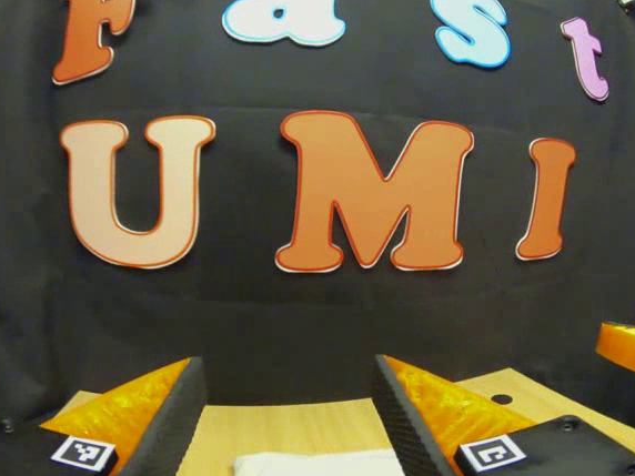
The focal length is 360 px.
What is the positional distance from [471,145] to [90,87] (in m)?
0.763

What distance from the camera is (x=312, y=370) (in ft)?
2.398

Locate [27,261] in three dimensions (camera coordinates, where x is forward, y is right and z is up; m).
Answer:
(0.544, -0.583, -0.070)

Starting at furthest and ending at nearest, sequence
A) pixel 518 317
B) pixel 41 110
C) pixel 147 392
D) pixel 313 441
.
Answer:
1. pixel 518 317
2. pixel 313 441
3. pixel 41 110
4. pixel 147 392

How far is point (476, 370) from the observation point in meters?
0.822

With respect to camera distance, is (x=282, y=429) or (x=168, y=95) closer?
(x=168, y=95)

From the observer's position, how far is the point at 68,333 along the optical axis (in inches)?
23.81

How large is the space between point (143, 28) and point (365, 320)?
0.807m

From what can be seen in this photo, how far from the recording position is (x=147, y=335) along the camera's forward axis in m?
0.653

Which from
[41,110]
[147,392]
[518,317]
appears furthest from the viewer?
[518,317]

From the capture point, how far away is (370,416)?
737mm

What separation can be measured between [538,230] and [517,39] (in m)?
0.512

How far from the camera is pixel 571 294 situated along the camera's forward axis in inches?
32.38

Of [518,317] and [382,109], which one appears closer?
[382,109]

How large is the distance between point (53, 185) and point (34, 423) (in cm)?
61.3

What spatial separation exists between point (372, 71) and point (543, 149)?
0.449 metres

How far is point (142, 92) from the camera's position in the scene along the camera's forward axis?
21.45 inches

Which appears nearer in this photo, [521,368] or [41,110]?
[41,110]

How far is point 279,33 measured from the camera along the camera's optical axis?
554 millimetres

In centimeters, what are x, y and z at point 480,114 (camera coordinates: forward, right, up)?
(63.6, 34.1, 27.8)

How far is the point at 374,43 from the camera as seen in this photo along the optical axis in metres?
0.570

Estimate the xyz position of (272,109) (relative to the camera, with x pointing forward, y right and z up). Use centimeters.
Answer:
(58.5, -7.7, 25.7)

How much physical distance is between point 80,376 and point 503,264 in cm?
101.1
